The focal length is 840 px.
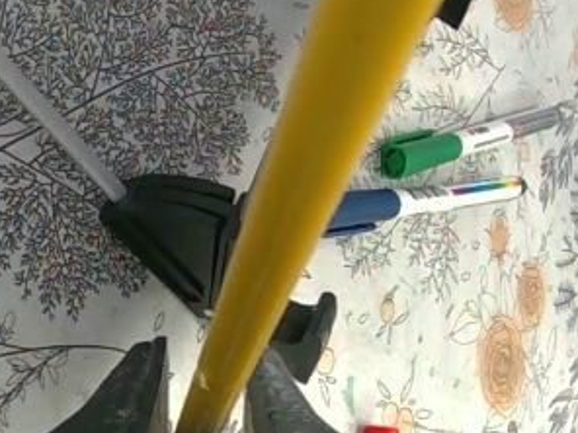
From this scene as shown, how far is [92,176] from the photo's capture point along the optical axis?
205 millimetres

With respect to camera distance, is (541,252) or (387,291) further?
(541,252)

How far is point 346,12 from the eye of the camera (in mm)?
53

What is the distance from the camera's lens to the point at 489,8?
377mm

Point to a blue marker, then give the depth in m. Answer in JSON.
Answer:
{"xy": [407, 197], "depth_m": 0.297}

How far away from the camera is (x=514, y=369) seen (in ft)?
1.210

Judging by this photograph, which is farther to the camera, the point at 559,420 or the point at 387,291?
the point at 559,420

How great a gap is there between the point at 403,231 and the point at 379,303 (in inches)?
1.21

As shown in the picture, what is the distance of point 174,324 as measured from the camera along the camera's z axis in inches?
8.77

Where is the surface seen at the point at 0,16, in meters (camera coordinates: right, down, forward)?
(-0.066, -0.046, 0.190)

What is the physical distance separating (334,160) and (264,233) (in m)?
0.011

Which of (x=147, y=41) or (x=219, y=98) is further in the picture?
(x=219, y=98)

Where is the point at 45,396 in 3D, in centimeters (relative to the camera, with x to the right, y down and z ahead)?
(-5.7, 4.2, 19.0)

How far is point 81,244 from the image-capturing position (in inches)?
7.92

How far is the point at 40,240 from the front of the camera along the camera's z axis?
193 millimetres

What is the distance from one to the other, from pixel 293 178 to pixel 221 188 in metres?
0.157

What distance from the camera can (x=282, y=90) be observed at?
0.869 feet

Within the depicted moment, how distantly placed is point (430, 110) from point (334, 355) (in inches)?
4.37

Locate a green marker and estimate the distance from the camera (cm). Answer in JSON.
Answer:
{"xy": [446, 143], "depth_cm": 31.8}
